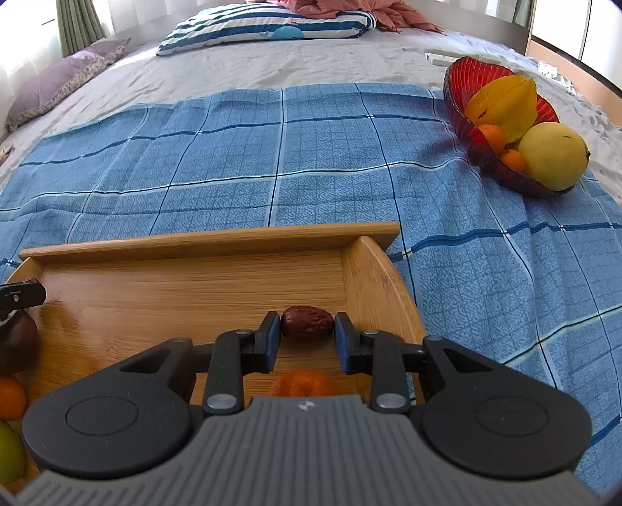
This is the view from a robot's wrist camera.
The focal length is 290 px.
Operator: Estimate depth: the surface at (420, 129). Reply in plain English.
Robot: Judging by eye, the surface at (420, 129) is 31.7 cm from the camera.
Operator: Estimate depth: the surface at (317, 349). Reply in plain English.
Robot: Judging by eye, the surface at (317, 349) is 16.4 cm from the camera.
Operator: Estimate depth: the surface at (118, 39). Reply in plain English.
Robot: Judging by eye, the surface at (118, 39) is 97.4 cm from the camera.
